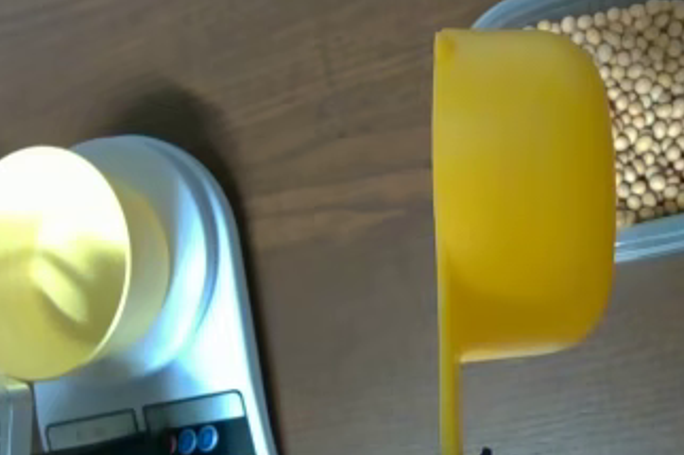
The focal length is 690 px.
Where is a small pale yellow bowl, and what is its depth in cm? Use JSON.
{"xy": [56, 262], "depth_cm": 39.5}
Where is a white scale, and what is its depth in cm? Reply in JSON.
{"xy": [179, 385], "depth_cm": 38.8}
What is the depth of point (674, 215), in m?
0.279
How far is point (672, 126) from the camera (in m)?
0.293
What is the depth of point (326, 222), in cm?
39.1
